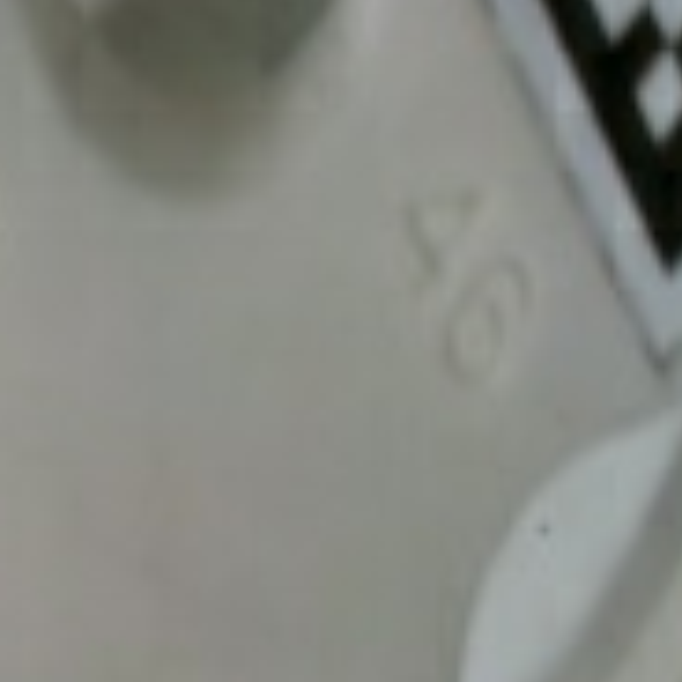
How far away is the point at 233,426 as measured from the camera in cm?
7.9

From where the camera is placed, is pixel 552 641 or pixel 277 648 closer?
pixel 277 648

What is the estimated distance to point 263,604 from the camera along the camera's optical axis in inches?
3.22

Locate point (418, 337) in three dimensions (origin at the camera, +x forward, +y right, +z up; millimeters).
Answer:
(79, 5, 0)

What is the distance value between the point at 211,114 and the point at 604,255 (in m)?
0.026

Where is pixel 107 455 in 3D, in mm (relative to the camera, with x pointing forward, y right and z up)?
(79, -16, -4)

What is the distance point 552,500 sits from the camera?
0.665 ft

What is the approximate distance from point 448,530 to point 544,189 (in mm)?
15

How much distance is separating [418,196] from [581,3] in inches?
0.47

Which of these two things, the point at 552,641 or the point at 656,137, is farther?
the point at 552,641

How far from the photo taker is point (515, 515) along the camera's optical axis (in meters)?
0.082

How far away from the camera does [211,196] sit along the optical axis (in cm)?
7.6

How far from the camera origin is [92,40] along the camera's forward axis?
0.077 meters

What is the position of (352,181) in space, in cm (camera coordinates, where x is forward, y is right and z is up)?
(7.6, 0.1, 0.6)

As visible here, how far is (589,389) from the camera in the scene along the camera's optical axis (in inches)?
3.16

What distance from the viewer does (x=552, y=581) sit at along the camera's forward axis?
206 mm

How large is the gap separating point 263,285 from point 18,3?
0.74 inches

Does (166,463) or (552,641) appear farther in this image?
(552,641)

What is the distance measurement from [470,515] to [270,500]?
0.045ft

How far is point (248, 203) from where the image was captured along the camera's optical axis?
0.250ft
